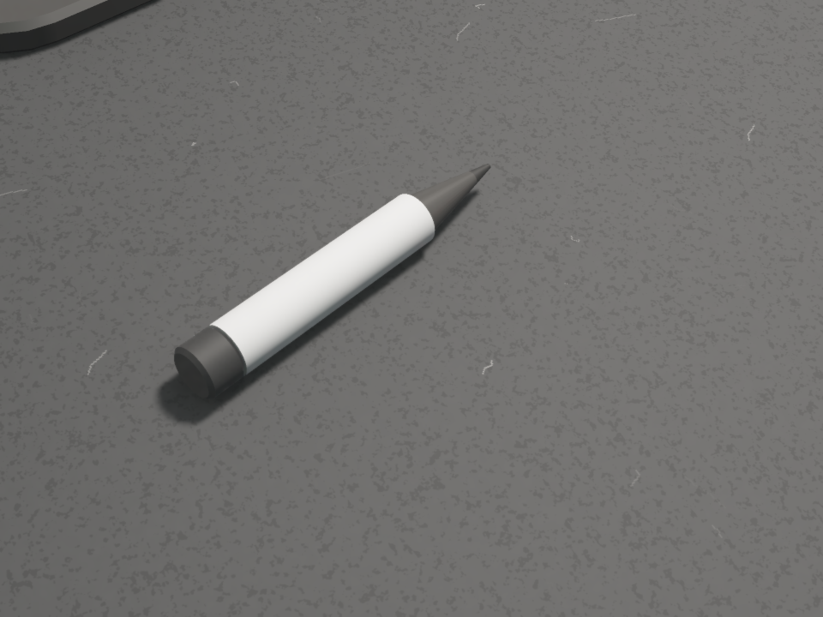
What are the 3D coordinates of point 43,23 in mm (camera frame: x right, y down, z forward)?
(-101, -78, 313)

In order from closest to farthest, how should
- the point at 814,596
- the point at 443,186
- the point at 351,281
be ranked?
the point at 814,596 → the point at 351,281 → the point at 443,186

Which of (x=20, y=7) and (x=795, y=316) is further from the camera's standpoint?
(x=20, y=7)

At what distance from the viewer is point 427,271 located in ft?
0.910

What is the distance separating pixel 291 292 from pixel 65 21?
0.122 m

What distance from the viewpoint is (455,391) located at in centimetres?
25.5

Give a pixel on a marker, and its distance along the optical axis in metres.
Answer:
[316, 287], 0.255 metres

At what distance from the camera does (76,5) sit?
0.318 metres

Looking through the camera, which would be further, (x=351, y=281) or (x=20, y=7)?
(x=20, y=7)

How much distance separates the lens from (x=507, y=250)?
284mm

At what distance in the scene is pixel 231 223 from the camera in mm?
282

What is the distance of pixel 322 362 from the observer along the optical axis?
0.257 meters

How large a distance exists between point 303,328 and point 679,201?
4.34 inches

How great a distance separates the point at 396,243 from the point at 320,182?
37 millimetres

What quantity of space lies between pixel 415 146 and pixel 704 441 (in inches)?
4.36

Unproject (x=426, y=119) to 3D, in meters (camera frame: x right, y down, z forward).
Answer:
(0.004, -0.052, 0.313)

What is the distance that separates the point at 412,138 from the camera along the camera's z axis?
308 mm

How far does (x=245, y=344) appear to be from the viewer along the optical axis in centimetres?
24.4
